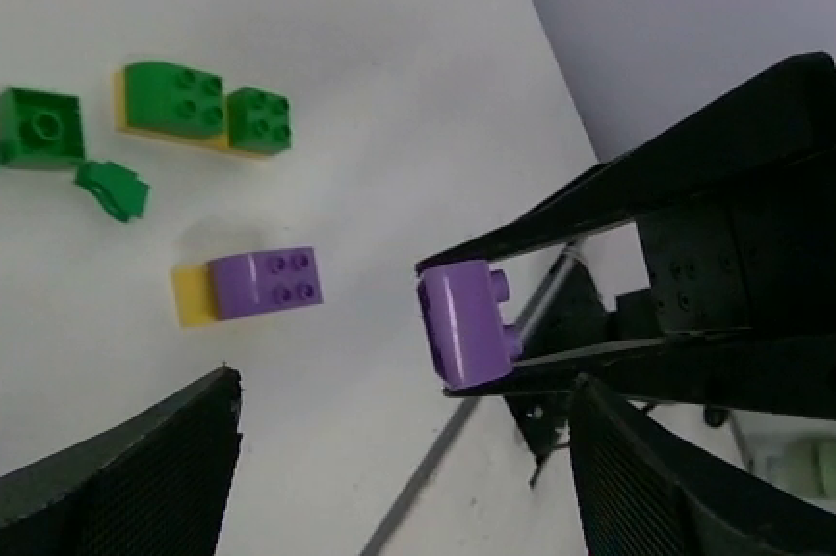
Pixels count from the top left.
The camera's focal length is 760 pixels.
If a level laser beam moves upward across the image from its bottom, which of the purple lego at (474, 347) or the green lego at (37, 124) does it cross first? the purple lego
To drag a cursor across this photo from the purple lego at (474, 347) to the green lego at (37, 124), which way would you move the mouse, right or left? left
Sweeping the green lego at (37, 124) closer to the purple lego at (474, 347): fingers go on which side of the green lego at (37, 124), left or right, in the camera view? left
